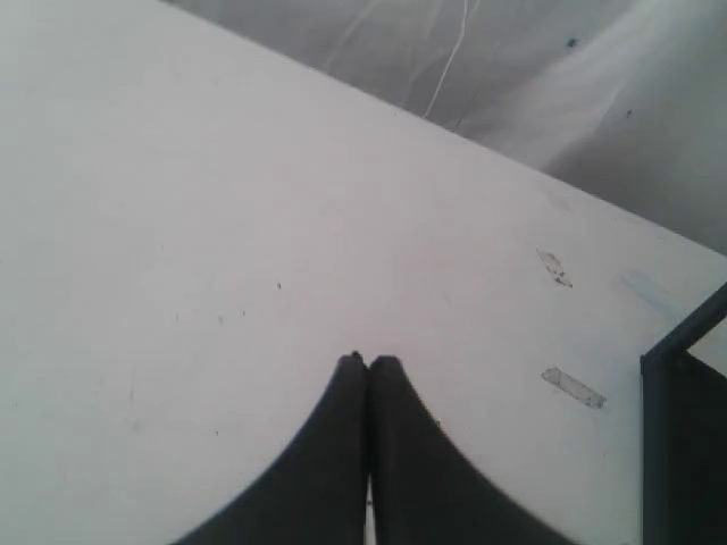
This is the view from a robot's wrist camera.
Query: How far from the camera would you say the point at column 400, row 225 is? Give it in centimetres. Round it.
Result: 48 centimeters
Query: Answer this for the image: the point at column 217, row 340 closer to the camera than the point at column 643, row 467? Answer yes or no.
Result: yes
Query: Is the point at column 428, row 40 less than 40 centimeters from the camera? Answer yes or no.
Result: no
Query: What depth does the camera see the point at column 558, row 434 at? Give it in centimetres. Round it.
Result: 36 centimeters
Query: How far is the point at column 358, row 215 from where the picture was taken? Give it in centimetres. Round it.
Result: 46 centimeters
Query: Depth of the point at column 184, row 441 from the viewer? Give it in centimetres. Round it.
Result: 25 centimeters
